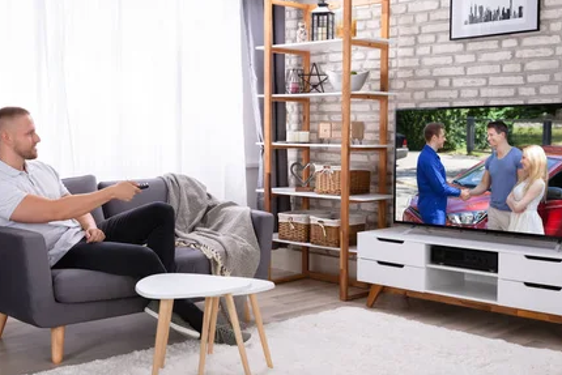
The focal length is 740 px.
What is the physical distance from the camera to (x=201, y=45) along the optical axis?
5169 millimetres

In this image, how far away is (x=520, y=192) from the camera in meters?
3.90

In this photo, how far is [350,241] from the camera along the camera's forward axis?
484 cm

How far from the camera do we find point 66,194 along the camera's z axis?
372 cm

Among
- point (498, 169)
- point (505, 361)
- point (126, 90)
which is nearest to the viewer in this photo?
point (505, 361)

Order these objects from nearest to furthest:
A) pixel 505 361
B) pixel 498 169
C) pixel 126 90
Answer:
1. pixel 505 361
2. pixel 498 169
3. pixel 126 90

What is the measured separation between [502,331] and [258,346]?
1.34 metres

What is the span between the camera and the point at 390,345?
346 cm

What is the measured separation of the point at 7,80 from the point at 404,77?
2.41 meters

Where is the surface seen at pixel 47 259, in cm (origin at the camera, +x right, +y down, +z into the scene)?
(-101, 31, 326)

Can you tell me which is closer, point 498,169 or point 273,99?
point 498,169

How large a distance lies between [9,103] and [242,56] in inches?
67.9

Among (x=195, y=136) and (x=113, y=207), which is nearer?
(x=113, y=207)

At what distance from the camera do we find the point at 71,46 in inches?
180

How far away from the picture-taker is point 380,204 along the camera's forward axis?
4.79 meters

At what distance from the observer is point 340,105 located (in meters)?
5.26

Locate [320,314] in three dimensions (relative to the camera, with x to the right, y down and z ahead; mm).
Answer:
(221, 703, 4110)

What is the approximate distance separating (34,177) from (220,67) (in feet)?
6.75

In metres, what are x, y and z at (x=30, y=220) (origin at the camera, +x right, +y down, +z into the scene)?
(-1.09, 0.14, 3.27)

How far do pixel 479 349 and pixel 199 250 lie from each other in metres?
1.48

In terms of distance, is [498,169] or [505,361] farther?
[498,169]

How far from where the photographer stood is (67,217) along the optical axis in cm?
331

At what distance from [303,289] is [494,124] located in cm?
172
